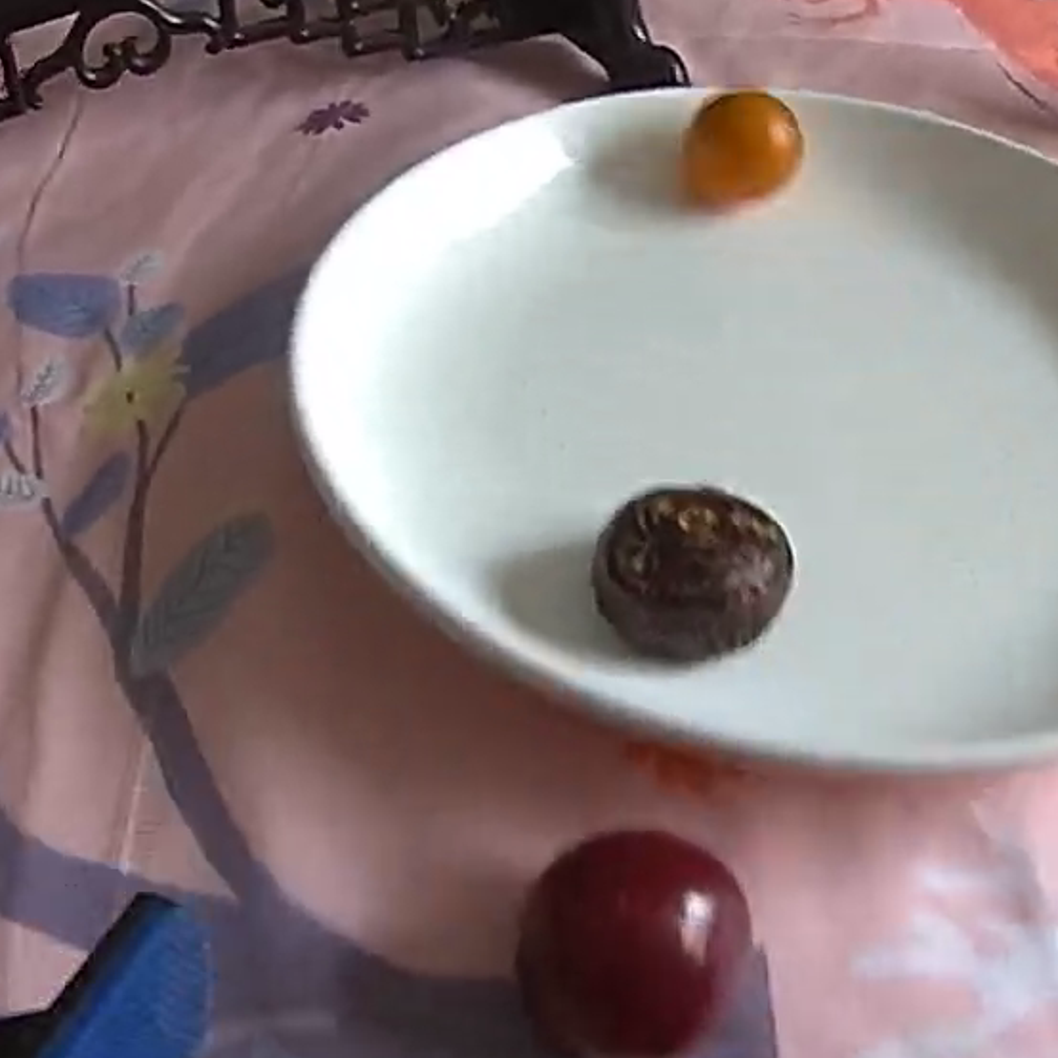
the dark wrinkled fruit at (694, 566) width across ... 4.0cm
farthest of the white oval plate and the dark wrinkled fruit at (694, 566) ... The white oval plate
